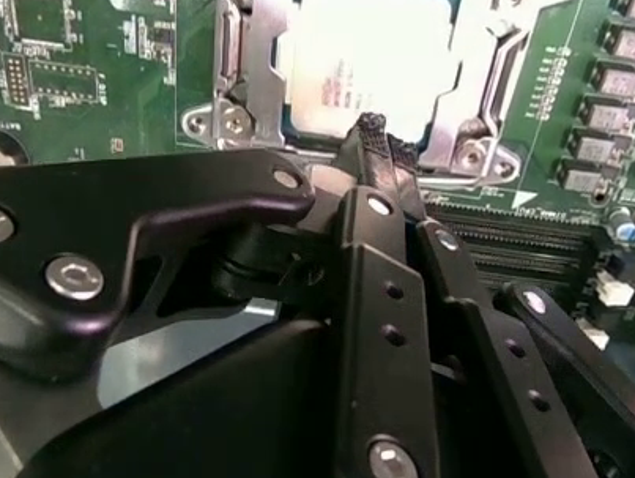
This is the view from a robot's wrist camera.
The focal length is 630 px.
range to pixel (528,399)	83 mm
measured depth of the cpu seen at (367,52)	163 mm
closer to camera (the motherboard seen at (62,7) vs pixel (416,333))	pixel (416,333)
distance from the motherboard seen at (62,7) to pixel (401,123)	100 mm
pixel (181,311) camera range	103 mm
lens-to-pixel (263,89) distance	173 mm
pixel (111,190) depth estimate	89 mm
